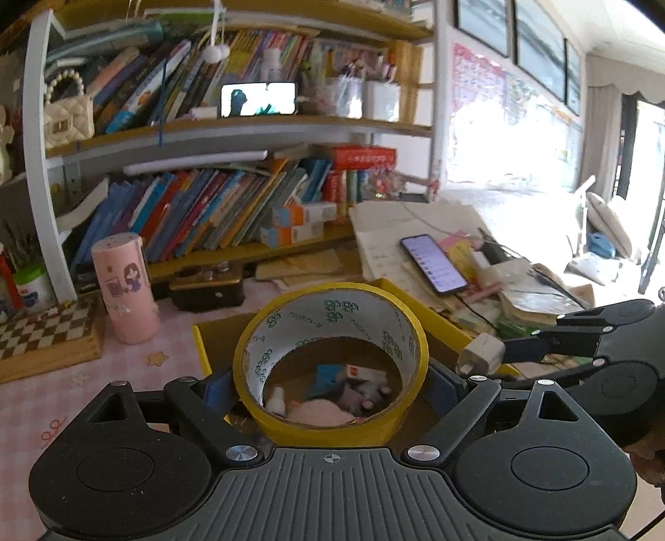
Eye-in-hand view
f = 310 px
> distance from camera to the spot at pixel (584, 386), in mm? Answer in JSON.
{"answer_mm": 105}
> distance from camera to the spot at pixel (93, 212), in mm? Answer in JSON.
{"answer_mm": 485}
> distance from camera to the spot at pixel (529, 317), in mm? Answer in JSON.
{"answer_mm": 436}
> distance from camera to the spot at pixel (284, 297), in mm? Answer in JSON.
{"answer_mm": 153}
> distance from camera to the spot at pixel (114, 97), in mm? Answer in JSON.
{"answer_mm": 397}
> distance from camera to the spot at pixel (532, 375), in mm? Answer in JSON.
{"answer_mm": 384}
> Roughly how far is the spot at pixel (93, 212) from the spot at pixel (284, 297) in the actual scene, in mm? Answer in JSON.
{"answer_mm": 597}
